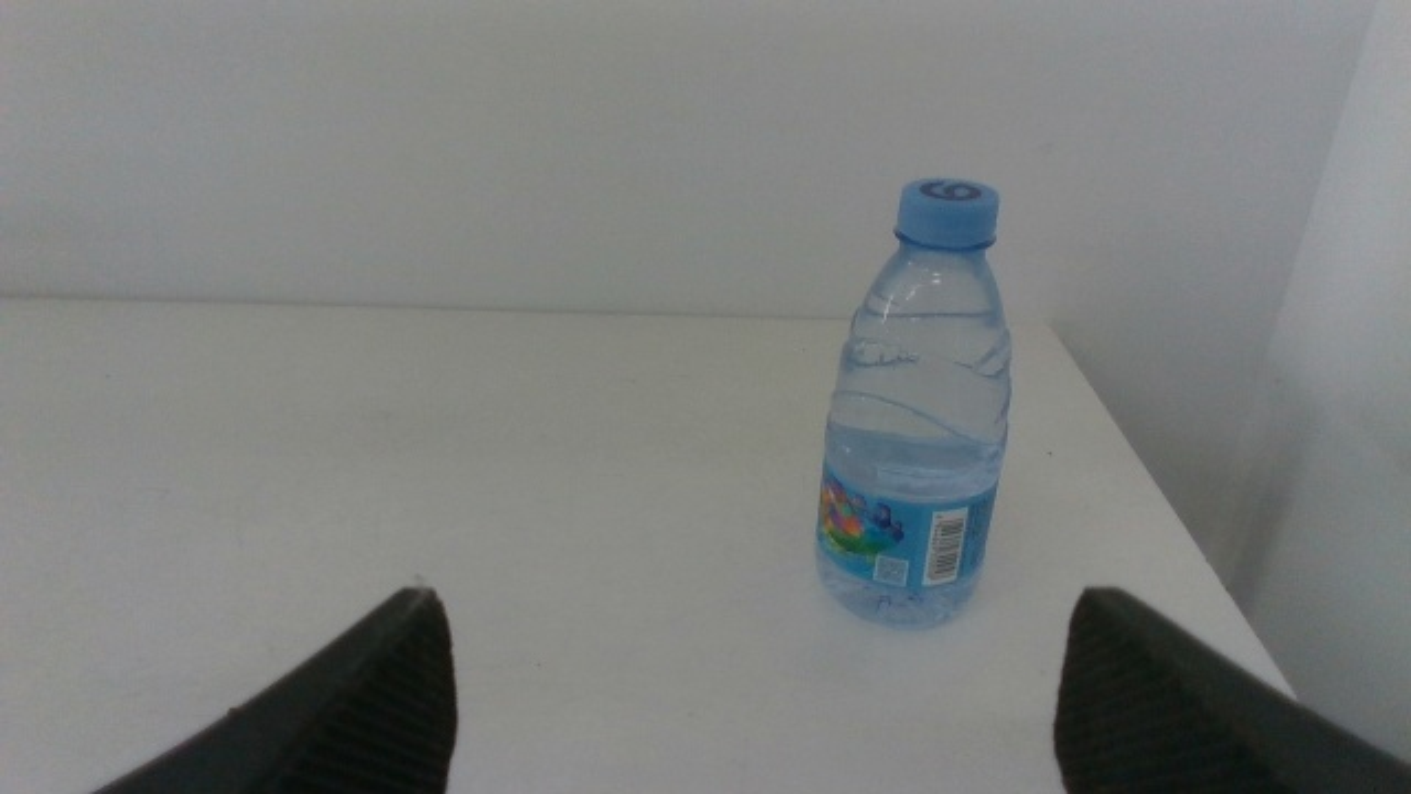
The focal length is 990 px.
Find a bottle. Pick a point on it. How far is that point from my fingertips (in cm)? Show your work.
Where the fingertips would meet: pixel (753, 671), depth: about 11.9 cm
Bottle: pixel (918, 411), depth: about 33.8 cm
Forward = object depth - fingertip depth = 33.8 - 11.9 = 21.9 cm
Right of the fingertips: about 6.9 cm
Down from the fingertips: about -2.9 cm
Distance = sqrt(forward^2 + right^2 + down^2) = sqrt(21.9^2 + 6.9^2 + (-2.9)^2) = 23.1 cm
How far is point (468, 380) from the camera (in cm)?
55.6
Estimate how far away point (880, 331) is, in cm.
33.6
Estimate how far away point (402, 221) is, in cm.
61.9
